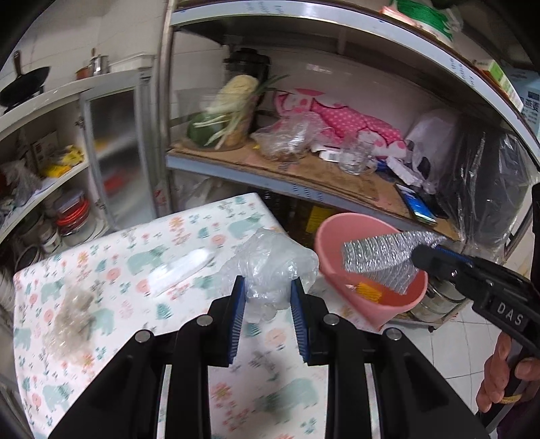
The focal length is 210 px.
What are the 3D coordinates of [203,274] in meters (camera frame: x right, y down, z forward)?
(-0.089, 0.061, 0.267)

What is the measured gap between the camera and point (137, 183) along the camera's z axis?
600mm

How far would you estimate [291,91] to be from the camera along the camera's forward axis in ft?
1.991

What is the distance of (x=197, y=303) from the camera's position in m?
0.233

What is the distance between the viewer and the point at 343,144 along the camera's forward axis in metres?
0.453

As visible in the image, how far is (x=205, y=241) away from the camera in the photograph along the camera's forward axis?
311 mm

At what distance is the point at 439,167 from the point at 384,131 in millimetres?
226

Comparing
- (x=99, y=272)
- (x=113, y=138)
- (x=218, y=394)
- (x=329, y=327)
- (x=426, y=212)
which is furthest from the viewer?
(x=113, y=138)

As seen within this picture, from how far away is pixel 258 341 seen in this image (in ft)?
0.683

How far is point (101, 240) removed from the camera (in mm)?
256

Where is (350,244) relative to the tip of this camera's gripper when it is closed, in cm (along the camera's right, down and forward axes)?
(6.8, -2.2, 3.3)

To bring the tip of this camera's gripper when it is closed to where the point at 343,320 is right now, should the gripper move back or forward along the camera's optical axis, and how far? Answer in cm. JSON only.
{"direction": "back", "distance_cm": 5.4}

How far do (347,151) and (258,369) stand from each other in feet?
1.544

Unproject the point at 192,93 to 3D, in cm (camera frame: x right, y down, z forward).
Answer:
(-18.4, -32.7, 39.9)

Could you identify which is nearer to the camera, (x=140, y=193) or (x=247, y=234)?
(x=247, y=234)

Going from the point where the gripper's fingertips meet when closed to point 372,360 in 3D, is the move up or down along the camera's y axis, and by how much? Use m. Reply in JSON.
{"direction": "down", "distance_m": 0.019}

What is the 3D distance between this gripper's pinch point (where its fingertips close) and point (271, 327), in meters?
0.123

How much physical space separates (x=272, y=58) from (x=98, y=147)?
0.748m

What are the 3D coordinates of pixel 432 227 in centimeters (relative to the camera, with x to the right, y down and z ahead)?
(39.1, -0.4, 38.4)

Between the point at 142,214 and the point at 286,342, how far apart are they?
72.6cm

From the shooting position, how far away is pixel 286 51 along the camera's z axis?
0.546m

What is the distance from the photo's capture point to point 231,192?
2.232 ft

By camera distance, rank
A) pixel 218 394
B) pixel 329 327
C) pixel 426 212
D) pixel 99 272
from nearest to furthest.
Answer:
1. pixel 329 327
2. pixel 218 394
3. pixel 99 272
4. pixel 426 212

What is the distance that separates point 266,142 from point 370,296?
1.428ft

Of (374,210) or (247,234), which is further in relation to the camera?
(374,210)

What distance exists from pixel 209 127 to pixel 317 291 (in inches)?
16.99

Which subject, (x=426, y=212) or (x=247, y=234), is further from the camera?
(x=426, y=212)
